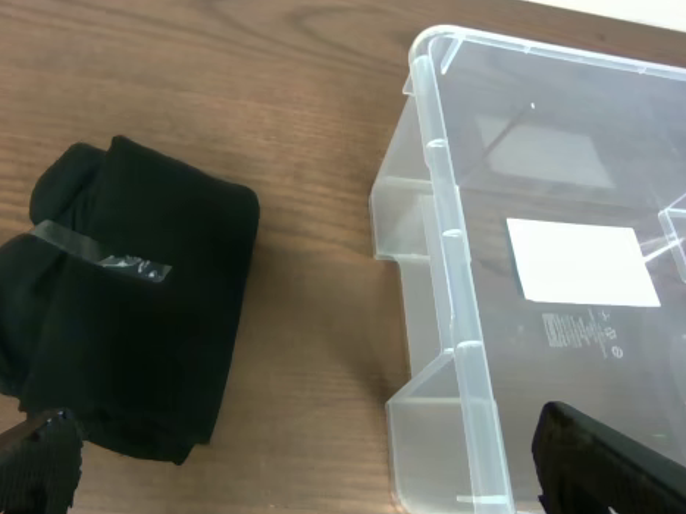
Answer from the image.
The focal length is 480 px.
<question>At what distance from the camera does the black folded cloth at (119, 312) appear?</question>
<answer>~0.24 meters</answer>
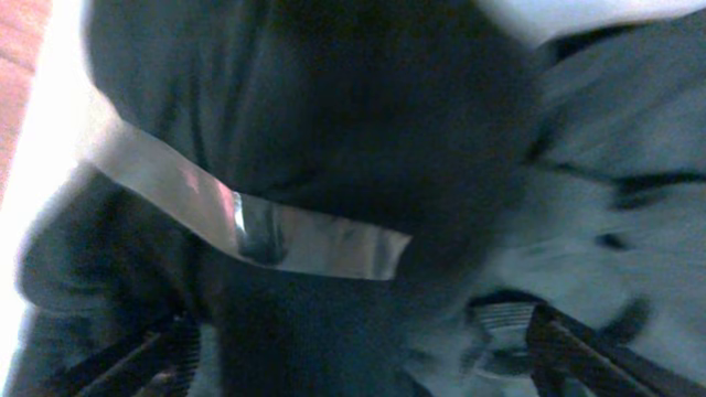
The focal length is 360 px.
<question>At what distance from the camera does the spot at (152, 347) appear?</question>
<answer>~0.08 meters</answer>
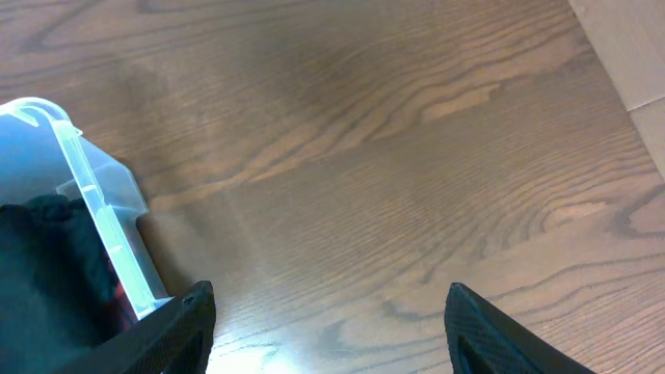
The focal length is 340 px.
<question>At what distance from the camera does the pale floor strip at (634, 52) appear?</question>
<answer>~0.43 meters</answer>
